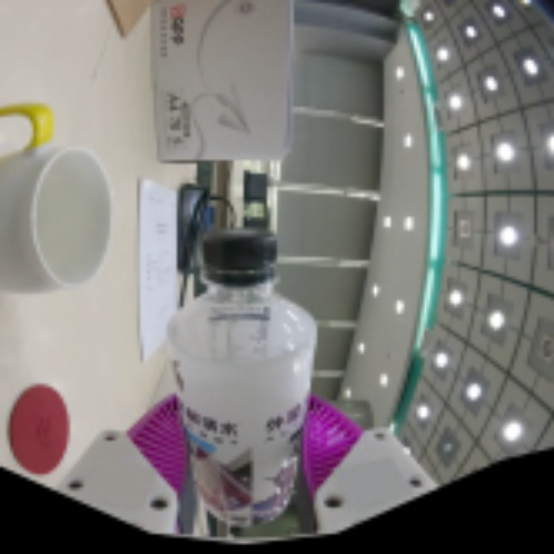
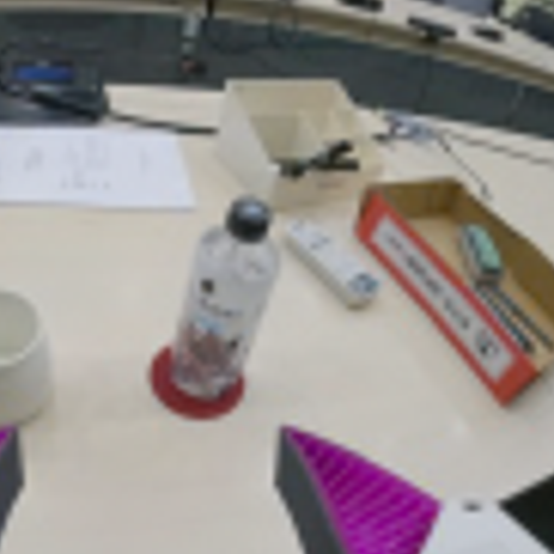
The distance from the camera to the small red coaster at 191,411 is 0.46 m.
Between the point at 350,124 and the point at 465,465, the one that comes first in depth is the point at 465,465.
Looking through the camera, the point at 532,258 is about 0.74 m away.
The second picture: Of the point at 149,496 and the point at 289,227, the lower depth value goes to the point at 149,496.
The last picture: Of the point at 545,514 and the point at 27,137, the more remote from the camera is the point at 545,514.
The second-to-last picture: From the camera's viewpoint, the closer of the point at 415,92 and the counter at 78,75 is the counter at 78,75.
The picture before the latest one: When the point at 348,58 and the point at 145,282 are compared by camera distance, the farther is the point at 348,58.
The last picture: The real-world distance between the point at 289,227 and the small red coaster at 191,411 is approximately 0.29 m.
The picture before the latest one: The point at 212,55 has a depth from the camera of 0.34 m.
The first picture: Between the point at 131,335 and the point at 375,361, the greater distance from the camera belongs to the point at 375,361.
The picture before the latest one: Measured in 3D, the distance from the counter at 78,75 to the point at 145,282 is 0.33 m.
